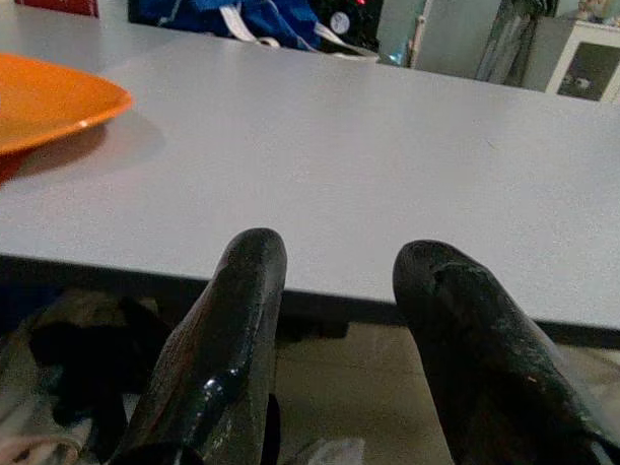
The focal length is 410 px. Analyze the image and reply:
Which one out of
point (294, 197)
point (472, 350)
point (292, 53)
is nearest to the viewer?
point (472, 350)

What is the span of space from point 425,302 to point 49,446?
641 millimetres

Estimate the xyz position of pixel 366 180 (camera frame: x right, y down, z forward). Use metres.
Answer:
(0.041, -0.038, 0.299)

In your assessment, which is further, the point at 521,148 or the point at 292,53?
the point at 292,53

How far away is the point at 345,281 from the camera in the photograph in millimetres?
196

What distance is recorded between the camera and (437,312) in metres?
0.076

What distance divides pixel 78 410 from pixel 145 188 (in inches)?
19.19

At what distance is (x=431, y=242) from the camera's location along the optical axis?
3.75 inches

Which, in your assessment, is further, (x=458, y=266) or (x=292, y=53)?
(x=292, y=53)

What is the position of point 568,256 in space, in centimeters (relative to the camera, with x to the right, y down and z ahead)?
(15.8, 1.4, 24.9)

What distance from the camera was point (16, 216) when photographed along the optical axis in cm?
20.2

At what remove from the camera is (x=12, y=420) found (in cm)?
55.7

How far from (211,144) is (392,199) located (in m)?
0.141

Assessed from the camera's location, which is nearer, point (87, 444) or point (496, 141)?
point (496, 141)

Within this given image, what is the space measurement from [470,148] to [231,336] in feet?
1.302

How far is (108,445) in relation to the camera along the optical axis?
578mm

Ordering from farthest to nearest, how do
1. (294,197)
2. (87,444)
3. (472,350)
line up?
(87,444) > (294,197) > (472,350)

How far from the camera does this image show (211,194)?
0.248m

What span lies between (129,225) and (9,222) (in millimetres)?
55

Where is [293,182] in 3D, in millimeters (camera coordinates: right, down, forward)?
(-11, -34, 277)

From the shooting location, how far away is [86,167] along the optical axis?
253 mm

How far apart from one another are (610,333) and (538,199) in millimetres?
147

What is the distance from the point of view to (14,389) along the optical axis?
587 mm
